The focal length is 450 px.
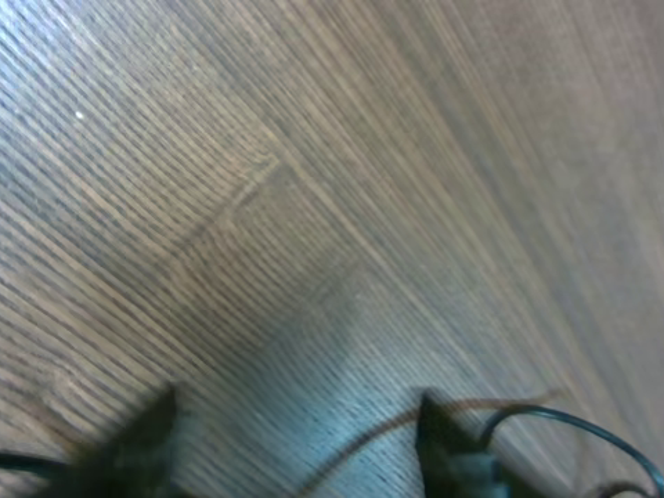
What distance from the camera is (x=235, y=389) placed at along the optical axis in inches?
4.68

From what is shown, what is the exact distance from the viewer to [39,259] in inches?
3.63

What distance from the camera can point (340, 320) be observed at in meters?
0.132

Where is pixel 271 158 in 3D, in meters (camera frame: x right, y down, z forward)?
(-0.016, -0.023, 0.115)

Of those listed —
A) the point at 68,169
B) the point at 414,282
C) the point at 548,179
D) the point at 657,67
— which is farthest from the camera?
the point at 657,67

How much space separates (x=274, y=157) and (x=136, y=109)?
1.36 inches

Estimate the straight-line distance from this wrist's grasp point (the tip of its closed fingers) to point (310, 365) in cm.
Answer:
3.5

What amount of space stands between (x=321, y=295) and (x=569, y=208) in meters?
0.108

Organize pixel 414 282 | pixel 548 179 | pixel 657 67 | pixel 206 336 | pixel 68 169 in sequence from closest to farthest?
pixel 68 169, pixel 206 336, pixel 414 282, pixel 548 179, pixel 657 67

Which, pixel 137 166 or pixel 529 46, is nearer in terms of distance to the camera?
pixel 137 166

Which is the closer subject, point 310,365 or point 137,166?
point 137,166

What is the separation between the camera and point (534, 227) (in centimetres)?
16.7

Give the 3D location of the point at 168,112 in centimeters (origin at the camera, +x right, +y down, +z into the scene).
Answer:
(-3.8, -3.1, 10.1)

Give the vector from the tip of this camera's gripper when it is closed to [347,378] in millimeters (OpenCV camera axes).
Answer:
(12, 5, 42)

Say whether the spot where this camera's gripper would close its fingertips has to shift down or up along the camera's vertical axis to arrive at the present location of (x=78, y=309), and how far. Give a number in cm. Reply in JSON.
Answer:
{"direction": "up", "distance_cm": 2.0}

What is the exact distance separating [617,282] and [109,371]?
0.200m

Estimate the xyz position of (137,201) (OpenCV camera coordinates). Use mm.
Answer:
(-45, -11, 100)

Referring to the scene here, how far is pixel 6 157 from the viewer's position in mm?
87

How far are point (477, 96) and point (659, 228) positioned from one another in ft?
0.408

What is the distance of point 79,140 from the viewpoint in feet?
0.305

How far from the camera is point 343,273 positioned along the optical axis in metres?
0.130

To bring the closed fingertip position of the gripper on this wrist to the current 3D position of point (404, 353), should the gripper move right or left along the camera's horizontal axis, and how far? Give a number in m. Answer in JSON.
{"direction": "right", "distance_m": 0.030}

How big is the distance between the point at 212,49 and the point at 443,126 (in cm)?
7.3

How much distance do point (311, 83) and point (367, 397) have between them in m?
0.094

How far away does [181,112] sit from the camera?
0.336ft

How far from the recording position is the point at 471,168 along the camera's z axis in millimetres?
148
